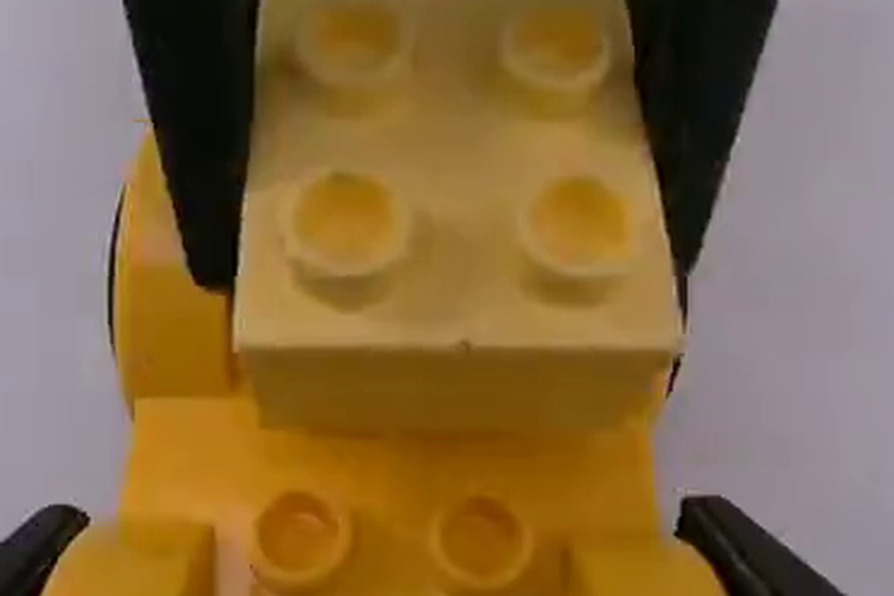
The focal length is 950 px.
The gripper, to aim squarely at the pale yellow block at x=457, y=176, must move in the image up.
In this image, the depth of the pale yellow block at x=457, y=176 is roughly 2.9 inches.
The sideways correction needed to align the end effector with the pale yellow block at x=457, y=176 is 0.2 inches to the right.
